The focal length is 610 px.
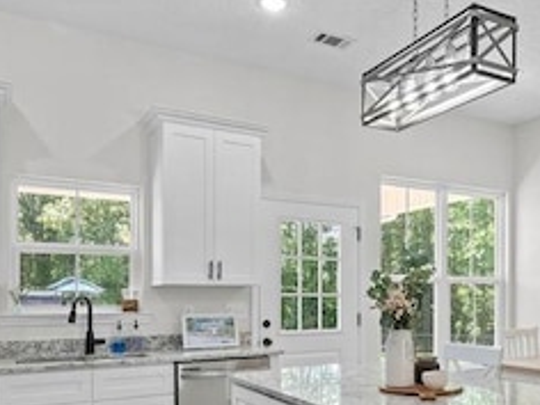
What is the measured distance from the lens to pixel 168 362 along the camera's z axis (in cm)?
380

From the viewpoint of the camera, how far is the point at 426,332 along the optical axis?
5.55m

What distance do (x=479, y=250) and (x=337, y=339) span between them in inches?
74.9

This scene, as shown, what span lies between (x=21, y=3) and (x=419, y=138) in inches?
125

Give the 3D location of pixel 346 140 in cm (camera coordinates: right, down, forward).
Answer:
(69, -49, 524)

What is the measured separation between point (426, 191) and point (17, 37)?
3386mm

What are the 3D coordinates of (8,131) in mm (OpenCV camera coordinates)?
(-1567, -388, 4268)

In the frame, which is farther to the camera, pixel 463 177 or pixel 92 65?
pixel 463 177

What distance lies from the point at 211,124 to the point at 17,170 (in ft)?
4.07

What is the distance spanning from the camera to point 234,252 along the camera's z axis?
4.38 m

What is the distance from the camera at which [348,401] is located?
82.5 inches

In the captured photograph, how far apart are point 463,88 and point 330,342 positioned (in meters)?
3.29

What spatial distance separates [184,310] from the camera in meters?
4.50

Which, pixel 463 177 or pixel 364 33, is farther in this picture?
pixel 463 177

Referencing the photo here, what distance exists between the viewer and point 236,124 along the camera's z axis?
14.5 feet

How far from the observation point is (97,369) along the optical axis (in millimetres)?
3625

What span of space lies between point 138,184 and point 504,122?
11.8 feet

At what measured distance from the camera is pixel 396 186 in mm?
5487

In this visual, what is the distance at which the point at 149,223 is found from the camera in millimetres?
4493

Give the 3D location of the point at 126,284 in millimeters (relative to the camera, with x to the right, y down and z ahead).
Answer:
(-950, 610, 4445)

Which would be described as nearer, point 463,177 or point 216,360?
point 216,360
